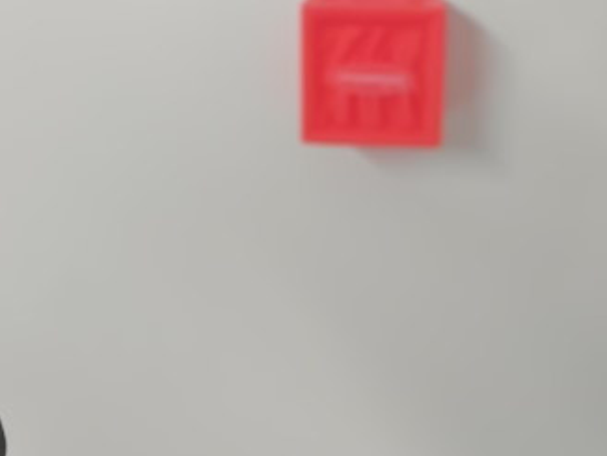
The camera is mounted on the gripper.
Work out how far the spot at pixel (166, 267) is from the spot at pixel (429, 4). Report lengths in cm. ~17 centimeters
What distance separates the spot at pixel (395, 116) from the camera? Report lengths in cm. ~36 centimeters
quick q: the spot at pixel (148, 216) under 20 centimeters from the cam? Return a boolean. false
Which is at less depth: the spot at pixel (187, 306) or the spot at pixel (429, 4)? the spot at pixel (429, 4)
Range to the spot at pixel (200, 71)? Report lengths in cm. ~41 centimeters
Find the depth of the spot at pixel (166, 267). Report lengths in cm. ~43 centimeters
